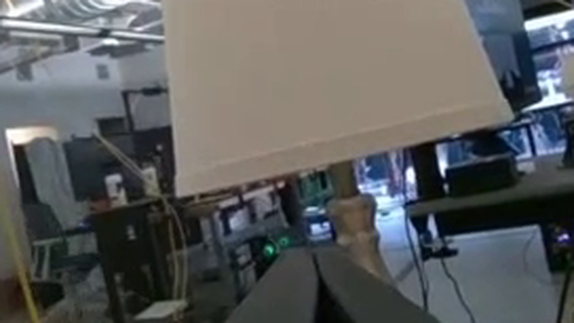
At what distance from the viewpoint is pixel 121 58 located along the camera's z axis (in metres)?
5.91

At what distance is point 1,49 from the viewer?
18.417 ft

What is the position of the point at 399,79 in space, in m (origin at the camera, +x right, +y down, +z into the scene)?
(0.068, -0.050, 0.424)

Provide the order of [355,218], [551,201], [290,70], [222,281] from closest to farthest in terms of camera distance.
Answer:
[290,70], [355,218], [551,201], [222,281]

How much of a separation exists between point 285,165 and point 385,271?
0.532ft

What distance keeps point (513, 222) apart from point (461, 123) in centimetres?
81.3

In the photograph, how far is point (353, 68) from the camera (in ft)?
1.38

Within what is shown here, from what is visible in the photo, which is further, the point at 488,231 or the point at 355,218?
the point at 488,231

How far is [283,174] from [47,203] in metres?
5.16

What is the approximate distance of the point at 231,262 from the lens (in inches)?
195.75

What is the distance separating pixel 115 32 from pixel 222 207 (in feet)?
6.26

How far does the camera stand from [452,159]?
128.4 cm

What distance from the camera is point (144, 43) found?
596.0 cm

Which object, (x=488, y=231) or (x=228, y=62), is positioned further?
(x=488, y=231)

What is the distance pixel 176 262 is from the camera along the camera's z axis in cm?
493.9

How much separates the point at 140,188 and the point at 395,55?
489.1 centimetres

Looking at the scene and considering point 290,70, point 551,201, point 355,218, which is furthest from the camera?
point 551,201

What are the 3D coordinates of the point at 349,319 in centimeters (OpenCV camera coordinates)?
(0.7, 1.9, 8.1)

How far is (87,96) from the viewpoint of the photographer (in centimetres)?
583.2

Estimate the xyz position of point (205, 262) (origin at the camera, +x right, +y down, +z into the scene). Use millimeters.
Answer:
(-603, 741, 4994)

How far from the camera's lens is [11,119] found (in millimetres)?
5584

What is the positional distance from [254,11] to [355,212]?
0.577ft

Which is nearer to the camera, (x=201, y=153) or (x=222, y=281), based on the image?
(x=201, y=153)
